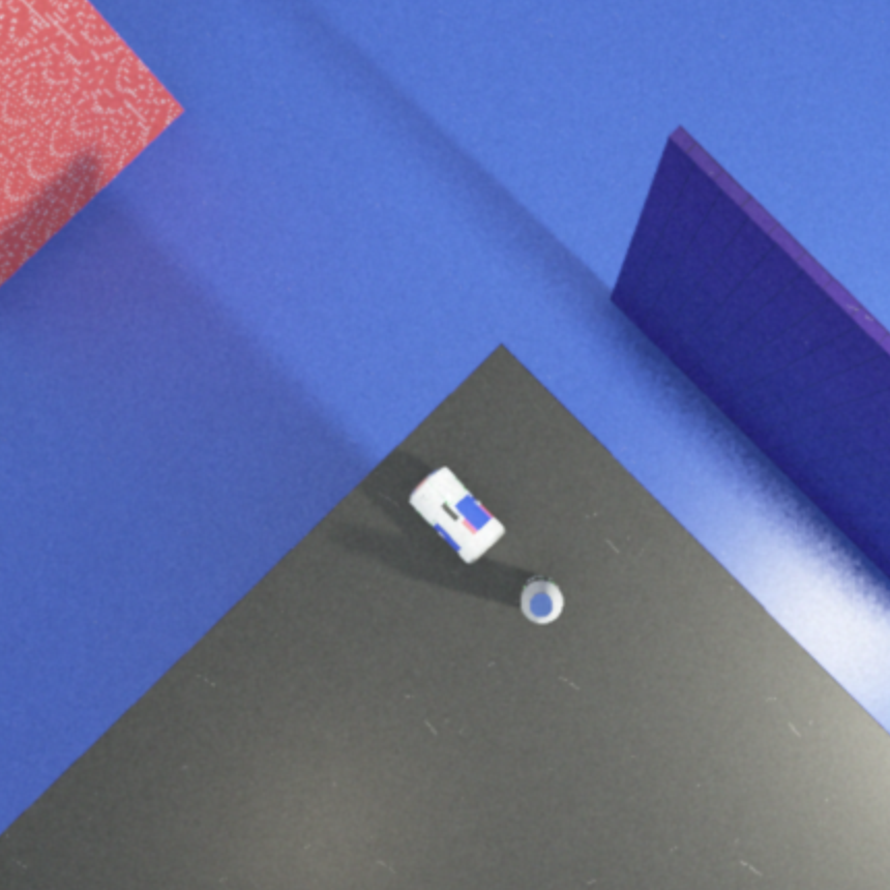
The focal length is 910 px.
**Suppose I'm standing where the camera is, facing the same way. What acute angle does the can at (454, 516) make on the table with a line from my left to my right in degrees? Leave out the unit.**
46

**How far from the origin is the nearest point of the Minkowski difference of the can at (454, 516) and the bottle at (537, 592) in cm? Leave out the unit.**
7.1

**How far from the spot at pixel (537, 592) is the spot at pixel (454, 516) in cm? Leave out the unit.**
15.5

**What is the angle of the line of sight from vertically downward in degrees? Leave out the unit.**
7

